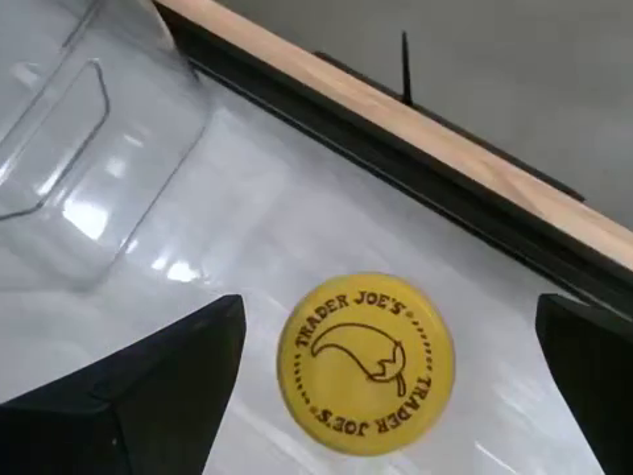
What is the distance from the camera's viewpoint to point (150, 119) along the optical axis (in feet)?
0.922

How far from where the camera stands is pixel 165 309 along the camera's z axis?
0.836ft

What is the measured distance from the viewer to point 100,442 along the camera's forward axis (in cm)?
5.8

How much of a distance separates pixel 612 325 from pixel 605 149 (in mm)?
207

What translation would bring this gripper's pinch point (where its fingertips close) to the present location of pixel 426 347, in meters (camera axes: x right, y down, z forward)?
(0.012, 0.012, 0.010)

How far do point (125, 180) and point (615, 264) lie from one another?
0.281 meters

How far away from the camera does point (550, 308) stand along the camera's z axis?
95 millimetres

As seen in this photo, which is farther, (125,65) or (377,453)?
(125,65)

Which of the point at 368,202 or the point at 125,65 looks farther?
the point at 125,65

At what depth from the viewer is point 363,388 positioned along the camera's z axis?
0.117 m

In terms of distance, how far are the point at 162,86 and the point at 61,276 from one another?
13.4 centimetres

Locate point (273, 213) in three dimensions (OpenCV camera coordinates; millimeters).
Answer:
(-24, -14, 253)

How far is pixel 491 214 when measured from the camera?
0.219 metres

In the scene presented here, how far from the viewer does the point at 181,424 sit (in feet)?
0.256

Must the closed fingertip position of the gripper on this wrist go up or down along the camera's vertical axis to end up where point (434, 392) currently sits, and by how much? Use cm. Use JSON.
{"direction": "down", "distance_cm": 2.4}

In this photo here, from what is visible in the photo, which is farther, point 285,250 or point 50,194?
point 50,194

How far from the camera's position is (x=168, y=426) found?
74mm

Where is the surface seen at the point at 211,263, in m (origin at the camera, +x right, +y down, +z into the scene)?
(-0.060, 0.015, 0.255)

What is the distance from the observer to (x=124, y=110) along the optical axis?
0.285m

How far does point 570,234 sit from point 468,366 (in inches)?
3.32

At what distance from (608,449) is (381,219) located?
170 mm

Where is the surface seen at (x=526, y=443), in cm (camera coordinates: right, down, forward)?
(10.2, 10.1, 19.9)

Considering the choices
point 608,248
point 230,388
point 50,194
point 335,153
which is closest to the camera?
point 230,388

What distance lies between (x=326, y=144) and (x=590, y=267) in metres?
0.155

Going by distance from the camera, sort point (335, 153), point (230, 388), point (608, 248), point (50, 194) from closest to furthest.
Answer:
point (230, 388) → point (608, 248) → point (335, 153) → point (50, 194)

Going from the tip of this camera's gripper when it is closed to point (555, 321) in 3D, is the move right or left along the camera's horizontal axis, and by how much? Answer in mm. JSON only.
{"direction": "right", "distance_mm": 35}

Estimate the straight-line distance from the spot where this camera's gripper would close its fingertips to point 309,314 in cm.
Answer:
2.7
